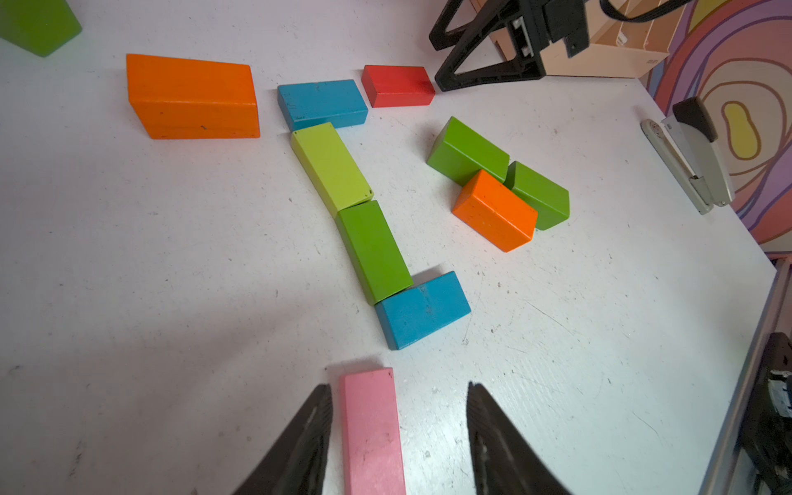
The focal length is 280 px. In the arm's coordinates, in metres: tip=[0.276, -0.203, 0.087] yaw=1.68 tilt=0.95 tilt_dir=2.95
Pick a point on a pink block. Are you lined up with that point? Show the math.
Pink block: pixel (369, 413)
Where the gripper would land if it went straight down: (354, 391)
Error right in the picture ≈ 0.009 m
Error up in the picture ≈ -0.010 m
Picture right, in the arm's axes = (cos(yaw), sin(yaw)) = (cos(1.68), sin(1.68)) = (-0.109, 0.994)
Picture up, in the arm's axes = (-sin(yaw), cos(yaw)) = (-0.994, -0.109)
Move = error right * picture right + error up * picture up = 0.009 * (-0.109, 0.994) + (-0.010) * (-0.994, -0.109) = (0.009, 0.010) m
Goal = tip + move = (0.276, -0.203) + (0.009, 0.010) = (0.285, -0.193) m
Distance to move = sqrt(0.009^2 + 0.010^2) = 0.013 m
Lined up (within 0.02 m)? 0.013 < 0.02, so yes
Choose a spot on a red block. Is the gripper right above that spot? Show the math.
Red block: pixel (397, 86)
Where the gripper would land if it went straight down: (354, 391)
Error right in the picture ≈ 0.022 m
Error up in the picture ≈ 0.216 m
Picture right, in the arm's axes = (cos(yaw), sin(yaw)) = (cos(1.68), sin(1.68)) = (-0.109, 0.994)
Picture up, in the arm's axes = (-sin(yaw), cos(yaw)) = (-0.994, -0.109)
Move = error right * picture right + error up * picture up = 0.022 * (-0.109, 0.994) + 0.216 * (-0.994, -0.109) = (-0.217, -0.002) m
Goal = tip + move = (0.276, -0.203) + (-0.217, -0.002) = (0.059, -0.205) m
Distance to move = sqrt((-0.217)^2 + (-0.002)^2) = 0.217 m
Lined up (within 0.02 m)? 0.217 >= 0.02, so no
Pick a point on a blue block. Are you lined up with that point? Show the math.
Blue block: pixel (413, 313)
Where the gripper would land if it went straight down: (354, 391)
Error right in the picture ≈ 0.035 m
Error up in the picture ≈ 0.040 m
Picture right, in the arm's axes = (cos(yaw), sin(yaw)) = (cos(1.68), sin(1.68)) = (-0.109, 0.994)
Picture up, in the arm's axes = (-sin(yaw), cos(yaw)) = (-0.994, -0.109)
Move = error right * picture right + error up * picture up = 0.035 * (-0.109, 0.994) + 0.040 * (-0.994, -0.109) = (-0.044, 0.030) m
Goal = tip + move = (0.276, -0.203) + (-0.044, 0.030) = (0.232, -0.173) m
Distance to move = sqrt((-0.044)^2 + 0.030^2) = 0.053 m
Lined up (within 0.02 m)? 0.053 >= 0.02, so no
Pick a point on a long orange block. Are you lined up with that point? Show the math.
Long orange block: pixel (191, 98)
Where the gripper would land if it went straight down: (354, 391)
Error right in the picture ≈ -0.104 m
Error up in the picture ≈ 0.136 m
Picture right, in the arm's axes = (cos(yaw), sin(yaw)) = (cos(1.68), sin(1.68)) = (-0.109, 0.994)
Picture up, in the arm's axes = (-sin(yaw), cos(yaw)) = (-0.994, -0.109)
Move = error right * picture right + error up * picture up = -0.104 * (-0.109, 0.994) + 0.136 * (-0.994, -0.109) = (-0.124, -0.118) m
Goal = tip + move = (0.276, -0.203) + (-0.124, -0.118) = (0.152, -0.321) m
Distance to move = sqrt((-0.124)^2 + (-0.118)^2) = 0.171 m
Lined up (within 0.02 m)? 0.171 >= 0.02, so no
